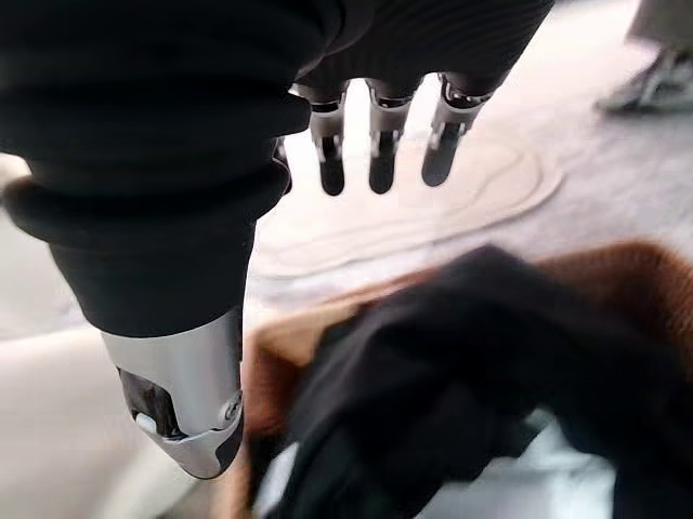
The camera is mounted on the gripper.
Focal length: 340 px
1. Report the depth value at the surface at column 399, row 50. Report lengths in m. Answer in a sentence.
From the viewpoint of this photo, the surface at column 399, row 50 is 0.088 meters away.
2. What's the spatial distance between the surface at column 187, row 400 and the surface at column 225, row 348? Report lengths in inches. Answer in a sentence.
Taking depth into account, the surface at column 187, row 400 and the surface at column 225, row 348 are 0.6 inches apart.
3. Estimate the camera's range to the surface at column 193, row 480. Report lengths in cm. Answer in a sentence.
In camera coordinates, the surface at column 193, row 480 has a depth of 25.6 centimeters.
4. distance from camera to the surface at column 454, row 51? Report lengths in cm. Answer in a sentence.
In camera coordinates, the surface at column 454, row 51 has a depth of 8.9 centimeters.
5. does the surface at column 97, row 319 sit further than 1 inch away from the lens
yes
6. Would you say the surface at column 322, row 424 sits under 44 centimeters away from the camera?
yes
